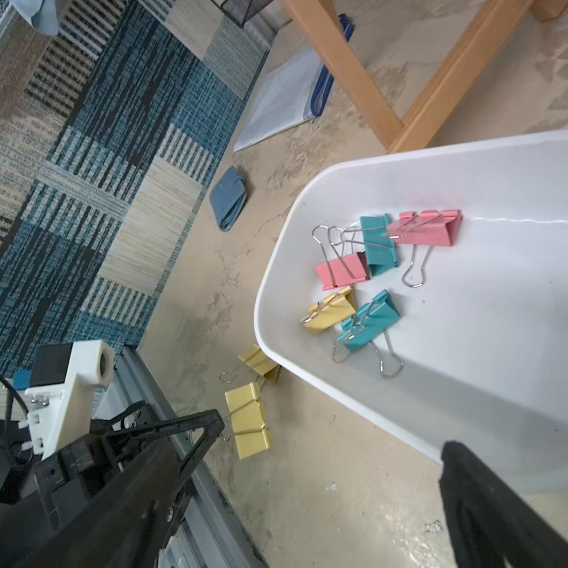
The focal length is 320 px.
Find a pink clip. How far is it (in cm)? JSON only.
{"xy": [430, 227], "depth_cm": 24.6}
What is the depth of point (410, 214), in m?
0.27
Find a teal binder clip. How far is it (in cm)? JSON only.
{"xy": [376, 316], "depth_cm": 25.8}
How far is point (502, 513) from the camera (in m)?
0.07
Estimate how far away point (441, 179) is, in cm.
23.0
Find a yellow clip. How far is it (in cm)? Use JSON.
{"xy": [332, 310], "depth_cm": 29.2}
